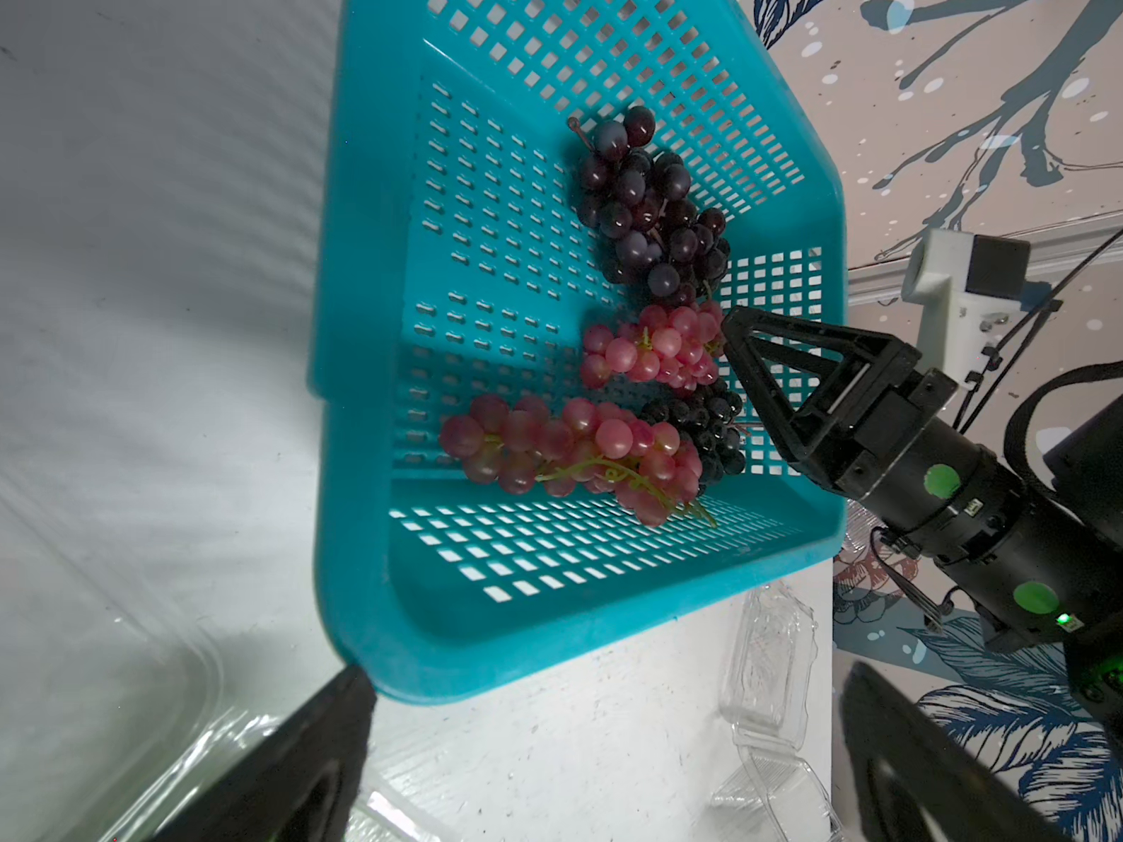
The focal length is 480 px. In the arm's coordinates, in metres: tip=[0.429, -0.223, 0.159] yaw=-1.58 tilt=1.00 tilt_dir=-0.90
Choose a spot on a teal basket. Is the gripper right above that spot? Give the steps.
Teal basket: pixel (472, 585)
Going straight down, the gripper lands at: (494, 642)
Gap right in the image ~ 0.008 m (measured in the arm's xy plane; from this camera angle, the point appears left of the landing spot)
Gap up in the image ~ 0.008 m
Image right, in the arm's axes = (cos(yaw), sin(yaw)) = (cos(-1.58), sin(-1.58)) = (-0.009, -1.000)
Image up, in the arm's axes = (-sin(yaw), cos(yaw)) = (1.000, -0.009)
Move = gap right * image right + gap up * image up = 0.008 * (-0.009, -1.000) + 0.008 * (1.000, -0.009) = (0.008, -0.008) m
Goal = tip + move = (0.429, -0.223) + (0.008, -0.008) = (0.437, -0.231) m
Distance to move = sqrt(0.008**2 + (-0.008)**2) = 0.011 m
Lined up (within 0.02 m)? 0.011 < 0.02, so yes
